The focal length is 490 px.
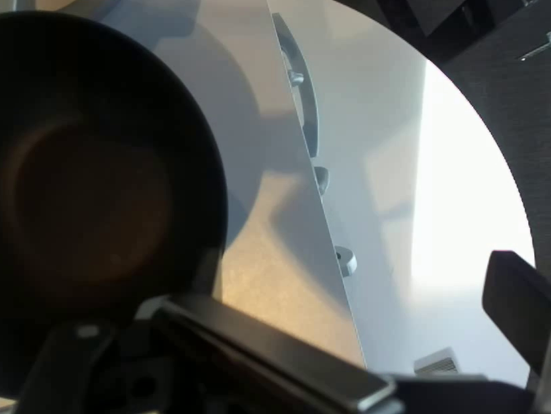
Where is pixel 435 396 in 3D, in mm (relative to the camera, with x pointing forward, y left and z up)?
(85, -27, -32)

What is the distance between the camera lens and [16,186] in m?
0.270

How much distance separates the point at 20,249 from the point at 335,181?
52.7 cm

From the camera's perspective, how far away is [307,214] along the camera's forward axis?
29.9 centimetres

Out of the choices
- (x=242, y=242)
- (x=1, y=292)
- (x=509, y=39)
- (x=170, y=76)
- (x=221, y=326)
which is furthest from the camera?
(x=509, y=39)

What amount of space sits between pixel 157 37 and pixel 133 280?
145 millimetres

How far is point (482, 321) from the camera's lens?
75.1 centimetres

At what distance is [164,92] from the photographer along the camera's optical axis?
0.221 m

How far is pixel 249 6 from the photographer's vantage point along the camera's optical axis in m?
0.291

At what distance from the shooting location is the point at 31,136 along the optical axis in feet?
0.868

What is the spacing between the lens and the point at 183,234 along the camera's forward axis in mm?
257

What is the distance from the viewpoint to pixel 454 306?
749 millimetres

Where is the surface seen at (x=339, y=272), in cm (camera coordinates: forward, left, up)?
(30.1, -3.9, -4.0)

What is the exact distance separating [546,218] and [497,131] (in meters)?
0.295

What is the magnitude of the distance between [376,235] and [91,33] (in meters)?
0.595

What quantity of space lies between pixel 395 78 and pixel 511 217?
0.267 meters

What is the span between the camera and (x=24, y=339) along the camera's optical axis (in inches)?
9.55

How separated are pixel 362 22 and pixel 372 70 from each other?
7.1 centimetres

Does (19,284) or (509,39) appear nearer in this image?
(19,284)

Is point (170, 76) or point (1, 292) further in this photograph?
point (1, 292)

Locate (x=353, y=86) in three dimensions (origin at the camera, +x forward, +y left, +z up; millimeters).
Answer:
(728, -115, 179)

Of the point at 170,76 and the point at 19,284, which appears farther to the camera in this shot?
the point at 19,284

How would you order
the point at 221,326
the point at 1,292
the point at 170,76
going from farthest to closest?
1. the point at 1,292
2. the point at 170,76
3. the point at 221,326
